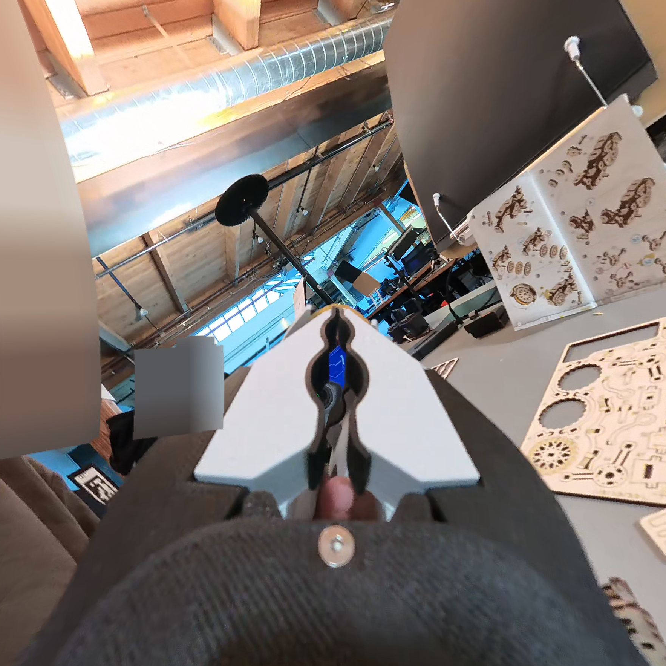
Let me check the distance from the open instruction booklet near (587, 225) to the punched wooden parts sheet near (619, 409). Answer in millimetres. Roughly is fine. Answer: 202
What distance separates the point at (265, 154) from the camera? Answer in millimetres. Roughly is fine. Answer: 2780
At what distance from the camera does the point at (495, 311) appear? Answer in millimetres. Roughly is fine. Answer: 450
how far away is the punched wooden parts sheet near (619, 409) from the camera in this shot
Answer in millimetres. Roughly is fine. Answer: 193
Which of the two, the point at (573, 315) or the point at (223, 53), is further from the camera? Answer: point at (223, 53)
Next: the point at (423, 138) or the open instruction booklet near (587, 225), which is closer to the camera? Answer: open instruction booklet near (587, 225)
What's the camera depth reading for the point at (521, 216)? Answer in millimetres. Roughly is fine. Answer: 342
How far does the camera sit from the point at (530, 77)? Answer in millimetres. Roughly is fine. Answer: 325
